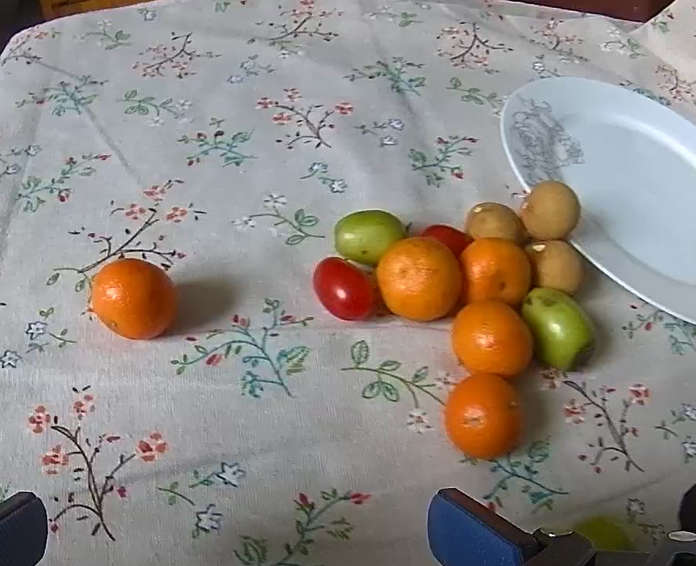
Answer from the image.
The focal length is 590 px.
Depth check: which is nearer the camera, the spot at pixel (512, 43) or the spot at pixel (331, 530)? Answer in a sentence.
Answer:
The spot at pixel (331, 530) is closer.
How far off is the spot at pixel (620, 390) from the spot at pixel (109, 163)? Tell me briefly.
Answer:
Somewhere around 273mm.
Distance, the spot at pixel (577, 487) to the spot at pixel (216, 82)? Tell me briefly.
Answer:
approx 295mm
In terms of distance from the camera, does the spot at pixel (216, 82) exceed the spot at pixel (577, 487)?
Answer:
yes
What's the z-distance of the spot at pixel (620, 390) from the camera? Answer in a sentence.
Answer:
Its depth is about 238mm.
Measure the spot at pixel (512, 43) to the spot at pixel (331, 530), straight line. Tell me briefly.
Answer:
Close to 361mm.
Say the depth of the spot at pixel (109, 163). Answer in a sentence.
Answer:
The camera is 288mm from the spot at pixel (109, 163).
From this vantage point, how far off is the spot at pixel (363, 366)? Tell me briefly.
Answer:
231mm from the camera.
